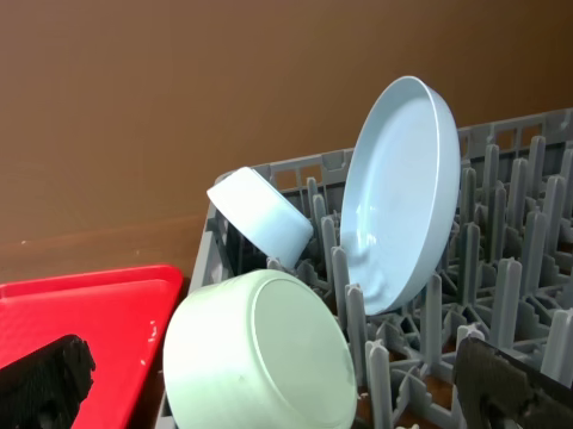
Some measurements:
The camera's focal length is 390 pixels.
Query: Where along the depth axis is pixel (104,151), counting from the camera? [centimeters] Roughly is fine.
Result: 59 centimeters from the camera.
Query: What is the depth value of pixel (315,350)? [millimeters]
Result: Estimated at 216 millimeters.
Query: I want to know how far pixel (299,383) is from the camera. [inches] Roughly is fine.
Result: I'd say 7 inches.
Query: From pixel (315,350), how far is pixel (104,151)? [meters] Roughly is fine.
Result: Best guess: 0.51 meters.
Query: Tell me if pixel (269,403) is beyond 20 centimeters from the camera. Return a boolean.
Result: False
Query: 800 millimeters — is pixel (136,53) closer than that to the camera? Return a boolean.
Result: True
